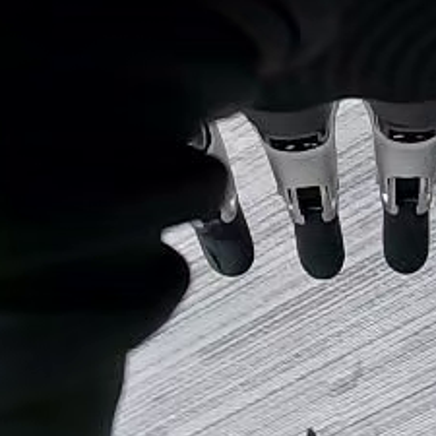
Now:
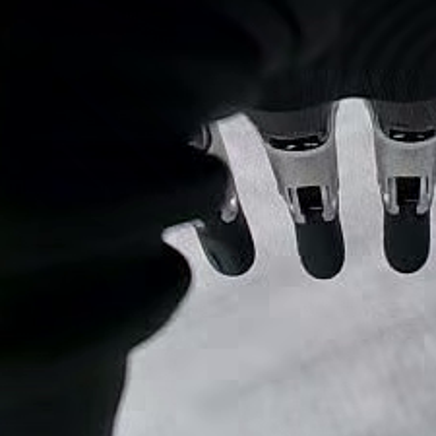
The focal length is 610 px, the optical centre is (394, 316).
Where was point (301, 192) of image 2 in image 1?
on the gripper
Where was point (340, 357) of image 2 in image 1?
[325, 286]
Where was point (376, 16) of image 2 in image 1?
on the gripper
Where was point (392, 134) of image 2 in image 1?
on the gripper
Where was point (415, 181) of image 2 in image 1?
on the gripper
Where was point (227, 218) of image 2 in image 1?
on the gripper
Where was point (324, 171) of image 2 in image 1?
on the gripper
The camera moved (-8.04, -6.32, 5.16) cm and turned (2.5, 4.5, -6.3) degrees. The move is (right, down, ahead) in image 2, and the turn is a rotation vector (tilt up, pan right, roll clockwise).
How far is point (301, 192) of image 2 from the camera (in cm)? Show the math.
Match in image 1: it moves with the camera, so can't triangulate
Estimated depth ~ 16.9 cm
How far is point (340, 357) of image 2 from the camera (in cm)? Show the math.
Match in image 1: (325, 286)
Lens distortion: small
With the camera's turn undone = (325, 286) rotated by (-2.5, -4.5, 6.3) degrees = (278, 302)
Shift in x = 278 - 340 = -62 px
Pixels from centre = 278 - 394 = -116 px
Depth = (focal length * move right - pixels from centre * move ahead) / shift = (610 * (-8.04) - (-116) * 5.16) / (-62) = (-4904.4 - (-598.56)) / (-62) = -4305.84 / (-62) = 69.4 cm
